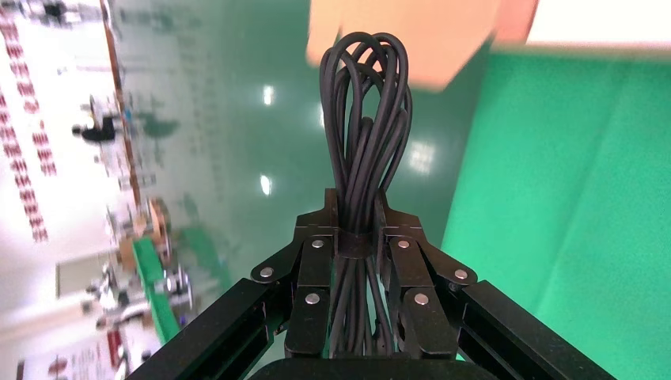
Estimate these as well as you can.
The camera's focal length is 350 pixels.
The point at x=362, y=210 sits 15 centimeters from the camera.
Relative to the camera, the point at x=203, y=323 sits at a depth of 9 centimeters.
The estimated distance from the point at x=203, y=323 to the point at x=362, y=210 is 9 centimeters.
